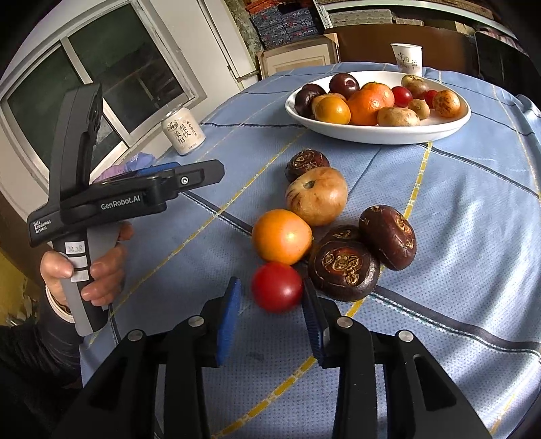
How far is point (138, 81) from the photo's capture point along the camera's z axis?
883 millimetres

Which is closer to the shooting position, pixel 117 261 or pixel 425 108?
pixel 117 261

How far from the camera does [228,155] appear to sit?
289mm

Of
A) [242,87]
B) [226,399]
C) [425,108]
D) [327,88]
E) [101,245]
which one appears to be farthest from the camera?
[242,87]

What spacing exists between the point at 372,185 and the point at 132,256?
28.0cm

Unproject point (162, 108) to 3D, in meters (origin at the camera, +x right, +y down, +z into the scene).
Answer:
(-0.731, -0.817, 1.080)

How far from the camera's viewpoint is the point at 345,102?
0.576 feet

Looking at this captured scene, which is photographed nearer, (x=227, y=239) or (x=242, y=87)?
(x=227, y=239)

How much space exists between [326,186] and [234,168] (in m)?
0.16

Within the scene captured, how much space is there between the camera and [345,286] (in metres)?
0.10

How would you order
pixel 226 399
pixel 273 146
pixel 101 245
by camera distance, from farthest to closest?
pixel 273 146, pixel 101 245, pixel 226 399

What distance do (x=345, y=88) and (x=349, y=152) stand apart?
9.3 cm

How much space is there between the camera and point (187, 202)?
0.823 ft

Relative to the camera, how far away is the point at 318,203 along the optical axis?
134 millimetres

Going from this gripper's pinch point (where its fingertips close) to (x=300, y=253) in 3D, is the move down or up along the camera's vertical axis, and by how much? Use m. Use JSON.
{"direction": "up", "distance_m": 0.022}

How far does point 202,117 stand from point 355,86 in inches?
52.35

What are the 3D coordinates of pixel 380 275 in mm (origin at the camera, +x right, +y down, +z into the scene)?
(68, 28, 116)

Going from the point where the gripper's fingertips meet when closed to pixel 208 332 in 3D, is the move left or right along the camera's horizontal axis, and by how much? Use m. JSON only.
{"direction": "left", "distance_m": 0.027}

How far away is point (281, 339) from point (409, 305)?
0.261 feet

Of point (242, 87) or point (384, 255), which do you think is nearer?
point (384, 255)

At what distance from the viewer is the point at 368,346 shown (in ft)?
0.20

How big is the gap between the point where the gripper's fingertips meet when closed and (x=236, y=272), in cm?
3.9

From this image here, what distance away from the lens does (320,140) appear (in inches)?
8.89

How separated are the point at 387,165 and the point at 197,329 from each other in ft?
0.64

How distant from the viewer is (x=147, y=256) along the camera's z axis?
211 millimetres

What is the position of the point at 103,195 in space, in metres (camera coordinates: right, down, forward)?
(-0.098, -0.020, 0.091)

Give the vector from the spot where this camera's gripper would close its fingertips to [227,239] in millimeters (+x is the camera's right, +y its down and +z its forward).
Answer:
(-41, -29, 54)
